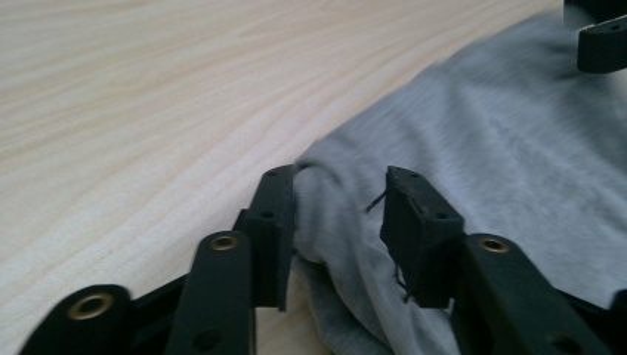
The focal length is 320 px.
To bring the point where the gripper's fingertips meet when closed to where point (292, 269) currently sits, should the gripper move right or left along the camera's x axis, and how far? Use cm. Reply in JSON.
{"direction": "left", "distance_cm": 1.8}

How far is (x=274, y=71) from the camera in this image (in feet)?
0.664

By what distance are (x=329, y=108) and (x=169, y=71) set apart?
9.6cm

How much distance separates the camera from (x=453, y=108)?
0.214 m

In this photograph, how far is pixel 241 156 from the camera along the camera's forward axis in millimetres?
167

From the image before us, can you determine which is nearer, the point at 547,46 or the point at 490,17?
the point at 547,46

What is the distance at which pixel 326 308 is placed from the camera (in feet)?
0.393

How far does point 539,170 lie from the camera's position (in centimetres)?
19.9

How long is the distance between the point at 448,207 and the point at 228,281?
55 mm

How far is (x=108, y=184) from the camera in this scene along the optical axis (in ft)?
0.481

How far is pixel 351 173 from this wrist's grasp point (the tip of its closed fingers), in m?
0.058

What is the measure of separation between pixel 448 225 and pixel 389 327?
0.048 m

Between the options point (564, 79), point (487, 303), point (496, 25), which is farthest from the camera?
point (496, 25)

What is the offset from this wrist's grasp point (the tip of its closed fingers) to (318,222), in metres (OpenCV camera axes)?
(-0.007, 0.012, 0.026)

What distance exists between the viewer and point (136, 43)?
0.193 meters

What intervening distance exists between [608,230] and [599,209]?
0.042 ft

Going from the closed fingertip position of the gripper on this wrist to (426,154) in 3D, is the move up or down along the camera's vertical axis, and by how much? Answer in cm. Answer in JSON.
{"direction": "up", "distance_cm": 2.1}

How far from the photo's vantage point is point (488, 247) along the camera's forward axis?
0.229ft

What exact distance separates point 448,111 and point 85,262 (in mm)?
215

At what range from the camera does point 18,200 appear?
136mm

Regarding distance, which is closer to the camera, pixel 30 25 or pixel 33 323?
pixel 33 323

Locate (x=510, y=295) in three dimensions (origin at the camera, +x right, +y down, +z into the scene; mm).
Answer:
(34, 20, 55)

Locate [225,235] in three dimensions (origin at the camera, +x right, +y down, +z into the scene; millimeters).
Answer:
(-20, 13, 72)

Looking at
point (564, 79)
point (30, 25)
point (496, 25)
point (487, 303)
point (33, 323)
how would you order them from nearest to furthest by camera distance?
point (487, 303)
point (33, 323)
point (30, 25)
point (564, 79)
point (496, 25)

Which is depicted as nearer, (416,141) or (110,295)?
(110,295)

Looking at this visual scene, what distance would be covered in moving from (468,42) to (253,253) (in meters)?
0.264

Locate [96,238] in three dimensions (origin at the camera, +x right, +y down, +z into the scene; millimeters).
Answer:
(-91, 26, 134)
